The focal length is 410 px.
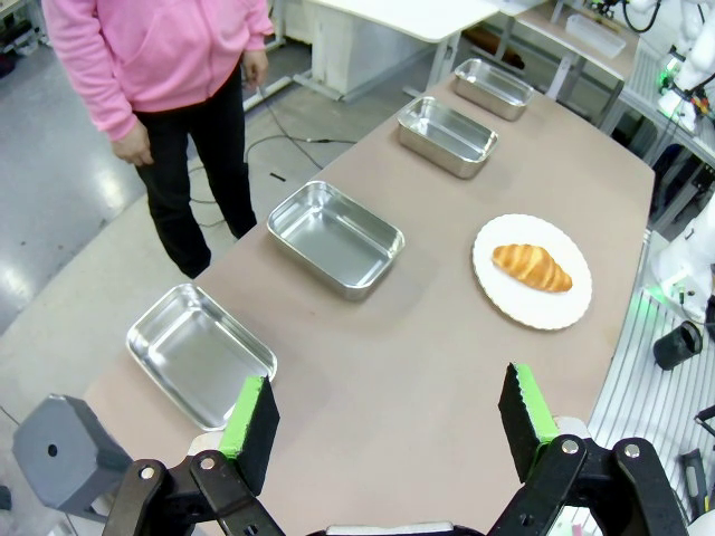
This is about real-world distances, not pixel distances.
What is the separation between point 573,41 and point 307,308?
1.614 metres

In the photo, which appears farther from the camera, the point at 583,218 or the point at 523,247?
the point at 583,218

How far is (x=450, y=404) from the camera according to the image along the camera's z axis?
52.0cm

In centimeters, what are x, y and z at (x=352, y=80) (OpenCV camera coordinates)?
(-2.9, -110.3, 213.8)

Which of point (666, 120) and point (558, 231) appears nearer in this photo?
point (558, 231)

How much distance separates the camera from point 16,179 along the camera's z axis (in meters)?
1.767

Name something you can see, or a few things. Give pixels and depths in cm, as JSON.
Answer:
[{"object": "bread", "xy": [533, 267], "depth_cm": 60.4}]

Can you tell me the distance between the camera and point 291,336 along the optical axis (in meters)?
0.547

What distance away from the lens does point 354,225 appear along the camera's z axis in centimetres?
62.9

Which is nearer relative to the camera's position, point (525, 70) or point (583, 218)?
point (583, 218)

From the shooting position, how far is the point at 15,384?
1.245 m

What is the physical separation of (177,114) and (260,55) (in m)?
0.278

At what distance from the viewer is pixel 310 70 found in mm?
2328

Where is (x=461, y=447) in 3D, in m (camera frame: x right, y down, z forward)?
(0.138, 0.228, 0.490)

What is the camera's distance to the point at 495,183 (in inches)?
29.43

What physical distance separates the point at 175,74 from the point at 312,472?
78.9cm

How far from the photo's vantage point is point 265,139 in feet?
6.640

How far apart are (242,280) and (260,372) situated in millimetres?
145
